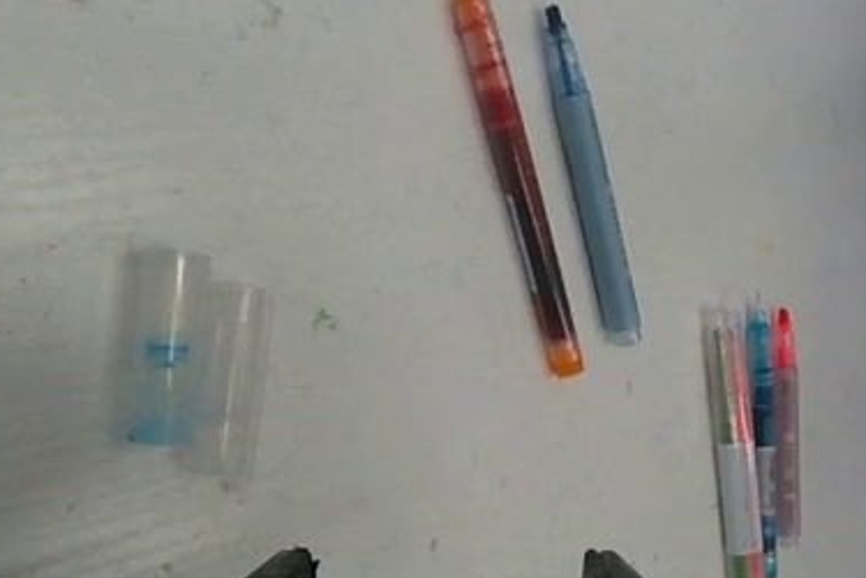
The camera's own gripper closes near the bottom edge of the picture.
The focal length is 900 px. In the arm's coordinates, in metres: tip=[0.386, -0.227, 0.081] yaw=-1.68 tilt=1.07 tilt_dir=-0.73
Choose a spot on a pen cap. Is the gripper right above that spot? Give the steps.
Pen cap: pixel (167, 278)
Where the gripper would land: (226, 513)
Gap right in the image: about -0.016 m
Gap up in the image: about 0.049 m
Image right, in the arm's axes = (cos(yaw), sin(yaw)) = (cos(-1.68), sin(-1.68)) = (-0.109, -0.994)
Image up, in the arm's axes = (-sin(yaw), cos(yaw)) = (0.994, -0.109)
Move = gap right * image right + gap up * image up = -0.016 * (-0.109, -0.994) + 0.049 * (0.994, -0.109) = (0.050, 0.011) m
Target = tip + move = (0.386, -0.227) + (0.050, 0.011) = (0.436, -0.216) m
Length of the move = sqrt(0.050^2 + 0.011^2) = 0.051 m
Lined up (within 0.02 m)? 0.051 >= 0.02, so no
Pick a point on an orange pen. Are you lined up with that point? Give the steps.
Orange pen: pixel (469, 1)
Where the gripper would land: (226, 513)
Gap right in the image: about 0.066 m
Gap up in the image: about 0.128 m
Image right, in the arm's axes = (cos(yaw), sin(yaw)) = (cos(-1.68), sin(-1.68)) = (-0.109, -0.994)
Image up, in the arm's axes = (-sin(yaw), cos(yaw)) = (0.994, -0.109)
Move = gap right * image right + gap up * image up = 0.066 * (-0.109, -0.994) + 0.128 * (0.994, -0.109) = (0.120, -0.080) m
Target = tip + move = (0.386, -0.227) + (0.120, -0.080) = (0.506, -0.307) m
Length of the move = sqrt(0.120^2 + (-0.080)^2) = 0.144 m
Lined up (within 0.02 m)? 0.144 >= 0.02, so no
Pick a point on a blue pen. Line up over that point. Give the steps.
Blue pen: pixel (566, 79)
Where the gripper would land: (226, 513)
Gap right in the image: about 0.109 m
Gap up in the image: about 0.119 m
Image right, in the arm's axes = (cos(yaw), sin(yaw)) = (cos(-1.68), sin(-1.68)) = (-0.109, -0.994)
Image up, in the arm's axes = (-sin(yaw), cos(yaw)) = (0.994, -0.109)
Move = gap right * image right + gap up * image up = 0.109 * (-0.109, -0.994) + 0.119 * (0.994, -0.109) = (0.106, -0.121) m
Target = tip + move = (0.386, -0.227) + (0.106, -0.121) = (0.492, -0.348) m
Length of the move = sqrt(0.106^2 + (-0.121)^2) = 0.161 m
Lined up to begin with (within 0.02 m)? 0.161 >= 0.02, so no
